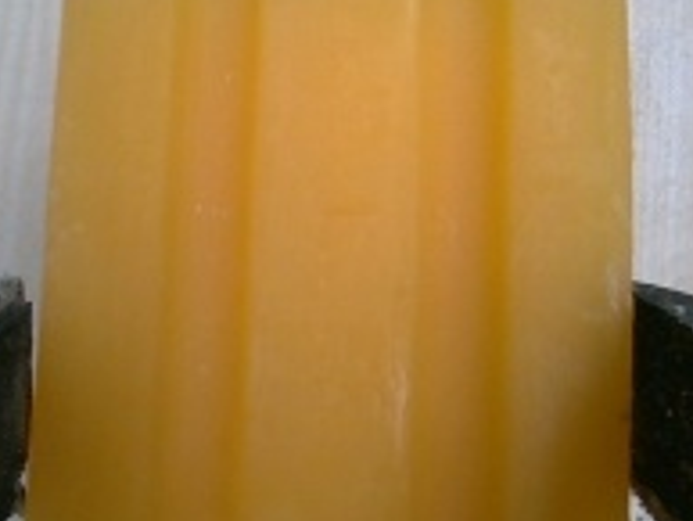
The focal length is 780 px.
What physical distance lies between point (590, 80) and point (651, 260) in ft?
0.324

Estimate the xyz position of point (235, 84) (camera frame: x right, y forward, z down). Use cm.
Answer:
(-1.4, 9.5, -2.1)

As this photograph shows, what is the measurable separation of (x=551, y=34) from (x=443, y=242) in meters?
0.029

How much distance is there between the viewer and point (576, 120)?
0.321 feet

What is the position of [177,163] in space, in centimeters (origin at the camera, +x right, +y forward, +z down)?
(-2.1, 9.3, -1.2)

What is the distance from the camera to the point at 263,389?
9.0 centimetres

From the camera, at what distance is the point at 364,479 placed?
0.295 feet

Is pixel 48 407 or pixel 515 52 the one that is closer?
pixel 48 407

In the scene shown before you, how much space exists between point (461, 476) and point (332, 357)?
20mm

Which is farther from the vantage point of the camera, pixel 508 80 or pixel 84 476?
pixel 508 80

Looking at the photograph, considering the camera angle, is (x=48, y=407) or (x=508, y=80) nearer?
(x=48, y=407)

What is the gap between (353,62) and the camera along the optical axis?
9.6 centimetres

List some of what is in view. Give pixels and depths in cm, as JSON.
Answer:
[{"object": "ribbed orange block", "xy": [332, 314], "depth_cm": 9.1}]

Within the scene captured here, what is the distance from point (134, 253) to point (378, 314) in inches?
1.17

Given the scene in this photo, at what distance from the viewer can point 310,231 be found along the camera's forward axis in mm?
92

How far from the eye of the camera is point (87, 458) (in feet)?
0.253

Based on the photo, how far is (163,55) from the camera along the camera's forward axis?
95 millimetres

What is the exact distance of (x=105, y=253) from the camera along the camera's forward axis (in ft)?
0.295
